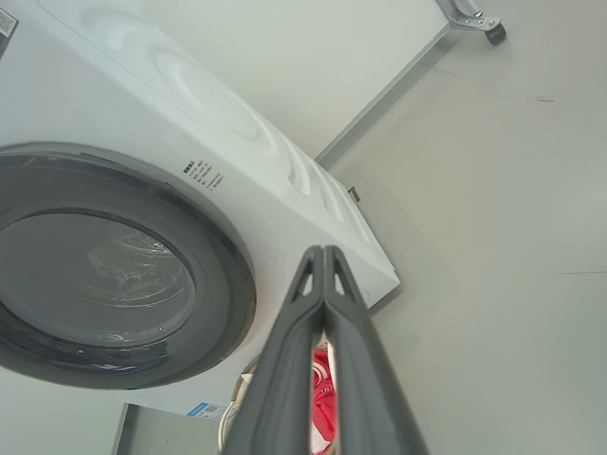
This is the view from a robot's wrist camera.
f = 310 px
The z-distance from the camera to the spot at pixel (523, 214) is 516 millimetres.
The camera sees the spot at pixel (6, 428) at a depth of 857 millimetres.
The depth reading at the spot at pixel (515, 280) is 467 millimetres.
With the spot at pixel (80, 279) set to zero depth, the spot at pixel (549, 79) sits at 136 millimetres.
